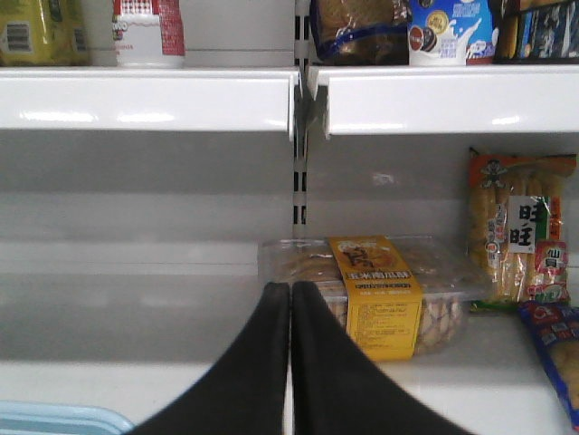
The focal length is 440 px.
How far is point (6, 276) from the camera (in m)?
0.68
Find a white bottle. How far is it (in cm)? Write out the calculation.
Position in the image: (147, 26)
Edges: (113, 33), (183, 33)
Span in pixels = 183 - 113 = 70 px
True span ≈ 5.0 cm
Depth = focal length × true span / span in pixels = 440 × 5.0 / 70 = 31.4 cm
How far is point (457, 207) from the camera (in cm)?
62.2
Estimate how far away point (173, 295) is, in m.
0.62
